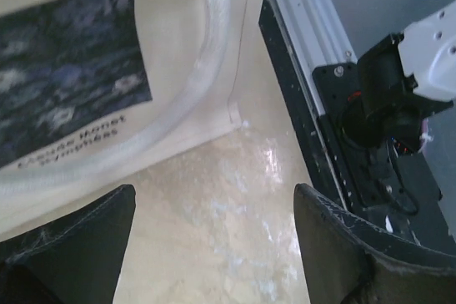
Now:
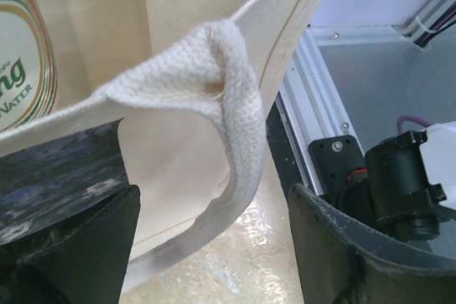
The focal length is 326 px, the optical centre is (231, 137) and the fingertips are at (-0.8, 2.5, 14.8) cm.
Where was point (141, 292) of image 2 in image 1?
[163, 188]
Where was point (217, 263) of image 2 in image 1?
[228, 169]
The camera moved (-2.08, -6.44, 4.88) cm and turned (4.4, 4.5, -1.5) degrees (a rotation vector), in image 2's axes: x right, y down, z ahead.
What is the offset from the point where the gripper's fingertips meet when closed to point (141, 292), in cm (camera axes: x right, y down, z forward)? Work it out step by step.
Match in image 1: (163, 188)
Lens distortion: small
With the camera's turn undone = (163, 188) rotated by (-4.4, -4.5, 1.5) degrees = (133, 213)
Shift in y = 213 − 292 = -79 px
Pixels from centre = 213 − 137 = 76 px
Depth = (focal length × move down − pixels from centre × move ahead) ÷ shift = (326 × (-6.44) − 76 × 4.88) ÷ (-79) = (-2099.44 − 370.88) ÷ (-79) = -2470.32 ÷ (-79) = 31.3 cm
Right of the camera ≈ -8.8 cm
Down from the camera ≈ 15.1 cm
From the fingertips = (right, down, depth) − fingertips = (-8.8, 15.1, 31.3) − (-0.8, 2.5, 14.8) = (-8.0, 12.6, 16.5) cm
Between the fingers? no
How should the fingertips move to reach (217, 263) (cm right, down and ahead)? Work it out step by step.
Match in image 1: (228, 169)
Lens distortion: small
With the camera's turn undone = (228, 169) rotated by (-4.4, -4.5, 1.5) degrees = (201, 194)
Shift in y = 194 − 263 = -69 px
Pixels from centre = 194 − 137 = 57 px
Depth = (focal length × move down − pixels from centre × move ahead) ÷ shift = (326 × (-6.44) − 57 × 4.88) ÷ (-69) = (-2099.44 − 278.16) ÷ (-69) = -2377.6 ÷ (-69) = 34.5 cm
Right of the camera = (x − centre x) × depth ÷ focal length = (217 − 231) × 34.5 ÷ 326 = -1.5 cm
Down from the camera = (y − centre y) × depth ÷ focal length = (263 − 137) × 34.5 ÷ 326 = 13.3 cm
From the fingertips = (right, down, depth) − fingertips = (-1.5, 13.3, 34.5) − (-0.8, 2.5, 14.8) = (-0.7, 10.8, 19.7) cm
Between the fingers? no
